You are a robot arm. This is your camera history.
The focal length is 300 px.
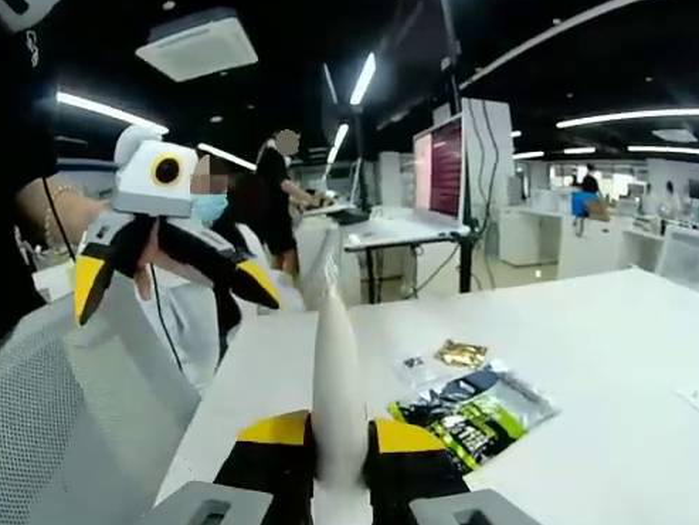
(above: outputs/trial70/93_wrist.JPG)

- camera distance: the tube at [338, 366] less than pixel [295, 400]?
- Yep.
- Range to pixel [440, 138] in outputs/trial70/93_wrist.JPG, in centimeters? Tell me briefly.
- It's roughly 65.5cm from the lens.
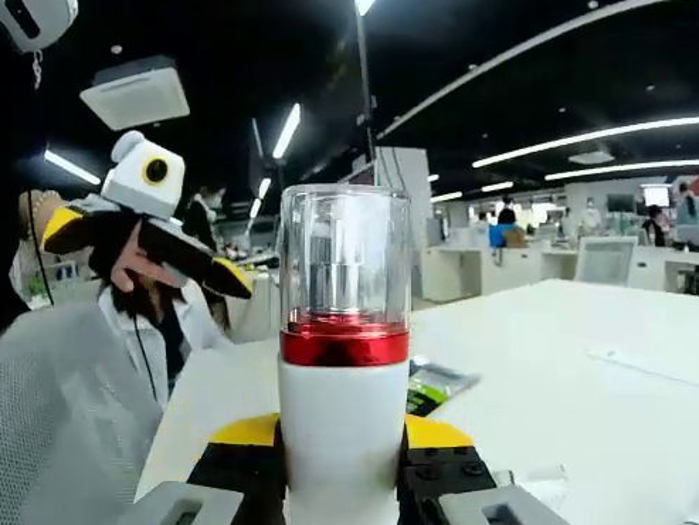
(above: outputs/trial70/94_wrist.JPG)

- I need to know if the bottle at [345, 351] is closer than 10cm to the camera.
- Yep.
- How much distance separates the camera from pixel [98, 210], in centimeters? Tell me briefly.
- Looks like 18.4cm.
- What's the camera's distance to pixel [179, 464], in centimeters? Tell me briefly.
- I'd estimate 20.1cm.
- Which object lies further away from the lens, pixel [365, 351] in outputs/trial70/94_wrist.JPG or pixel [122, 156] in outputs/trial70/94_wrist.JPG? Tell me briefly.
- It would be pixel [122, 156] in outputs/trial70/94_wrist.JPG.
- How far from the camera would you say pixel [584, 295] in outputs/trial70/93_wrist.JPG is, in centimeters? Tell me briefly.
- 51.6cm from the camera.
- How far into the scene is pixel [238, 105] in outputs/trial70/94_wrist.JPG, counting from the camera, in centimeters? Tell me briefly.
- The camera is 311.1cm from pixel [238, 105] in outputs/trial70/94_wrist.JPG.
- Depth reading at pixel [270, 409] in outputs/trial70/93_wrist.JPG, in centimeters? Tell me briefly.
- 29.2cm.
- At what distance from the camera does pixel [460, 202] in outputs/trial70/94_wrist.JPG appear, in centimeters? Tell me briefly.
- Roughly 558.0cm.
